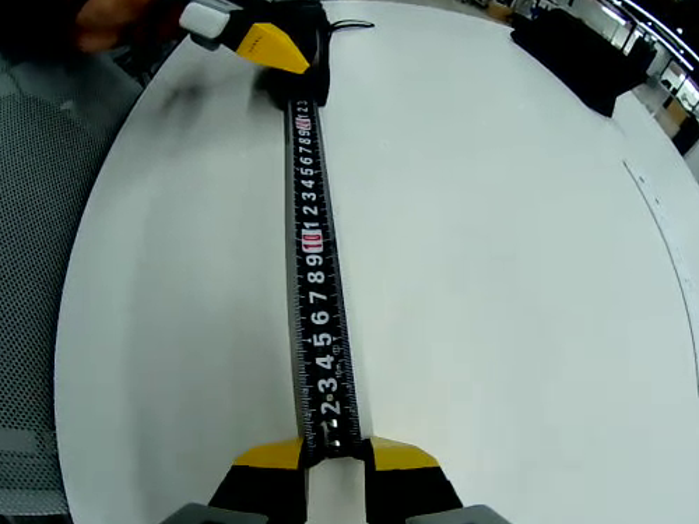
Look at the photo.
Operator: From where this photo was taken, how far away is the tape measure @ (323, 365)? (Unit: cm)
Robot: about 12.3 centimetres
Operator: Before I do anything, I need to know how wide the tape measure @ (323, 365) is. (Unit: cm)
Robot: about 2.2 centimetres
